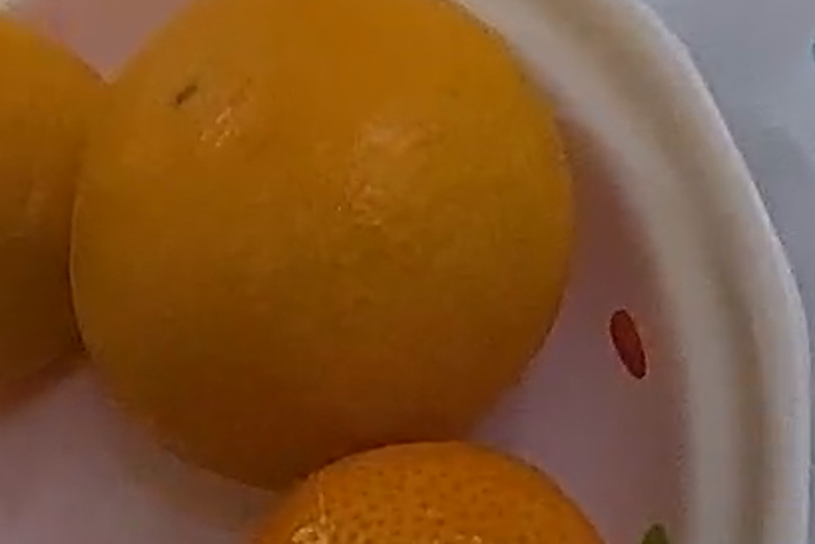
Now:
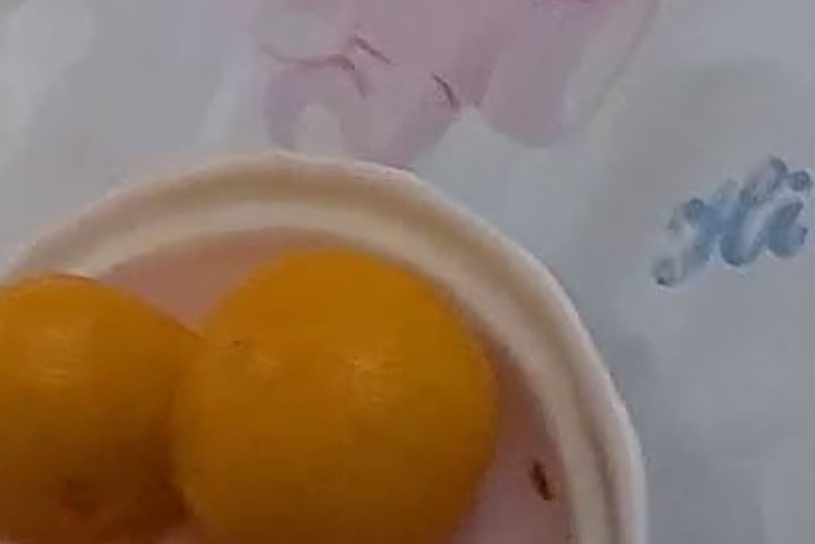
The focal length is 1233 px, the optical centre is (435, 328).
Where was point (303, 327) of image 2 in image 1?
[288, 72]
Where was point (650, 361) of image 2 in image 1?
[808, 178]
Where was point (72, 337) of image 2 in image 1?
out of view
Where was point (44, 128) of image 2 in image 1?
out of view
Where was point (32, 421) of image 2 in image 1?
out of view
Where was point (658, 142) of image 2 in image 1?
out of view
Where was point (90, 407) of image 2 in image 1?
out of view
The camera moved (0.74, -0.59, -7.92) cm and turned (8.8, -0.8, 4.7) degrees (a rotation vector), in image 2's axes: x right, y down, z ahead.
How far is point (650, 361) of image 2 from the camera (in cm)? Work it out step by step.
Match in image 1: (808, 178)
Lens distortion: too large to triangulate
Depth ≈ 22.6 cm
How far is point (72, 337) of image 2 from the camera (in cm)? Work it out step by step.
Match in image 1: out of view, so can't triangulate
Depth ≈ 23.6 cm
